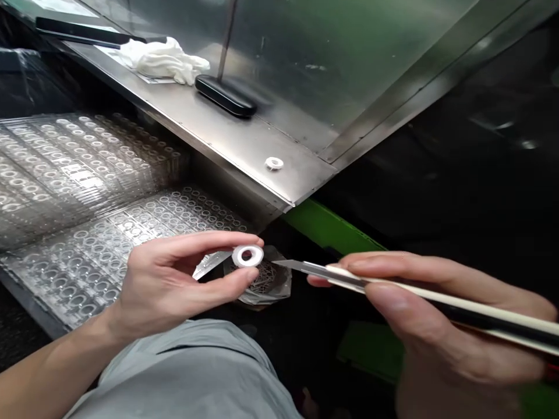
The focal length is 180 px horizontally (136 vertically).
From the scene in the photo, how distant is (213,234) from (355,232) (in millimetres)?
533

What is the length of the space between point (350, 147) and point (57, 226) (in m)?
0.660

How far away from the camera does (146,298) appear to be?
0.350 feet

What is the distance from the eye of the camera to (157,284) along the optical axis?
0.359 feet

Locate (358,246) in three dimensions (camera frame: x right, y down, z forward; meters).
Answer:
(0.240, 0.150, 0.612)

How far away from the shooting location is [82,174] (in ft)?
1.171

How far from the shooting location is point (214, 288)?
0.119m

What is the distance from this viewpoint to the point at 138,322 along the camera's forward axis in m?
0.107

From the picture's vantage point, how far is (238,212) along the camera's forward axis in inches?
23.22

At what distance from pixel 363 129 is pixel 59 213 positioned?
0.613m

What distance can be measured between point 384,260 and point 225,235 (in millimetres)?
101

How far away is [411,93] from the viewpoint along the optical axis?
0.736 ft

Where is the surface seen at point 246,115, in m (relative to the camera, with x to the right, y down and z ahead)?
(-0.060, -0.219, 0.318)

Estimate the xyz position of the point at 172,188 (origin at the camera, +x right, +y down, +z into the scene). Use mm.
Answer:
(-356, -93, 558)

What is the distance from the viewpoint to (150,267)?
0.108m

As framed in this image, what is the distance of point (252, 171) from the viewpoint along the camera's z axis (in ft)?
0.799

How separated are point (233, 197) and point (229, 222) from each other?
10.9cm

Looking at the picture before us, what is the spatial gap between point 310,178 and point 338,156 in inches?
2.82
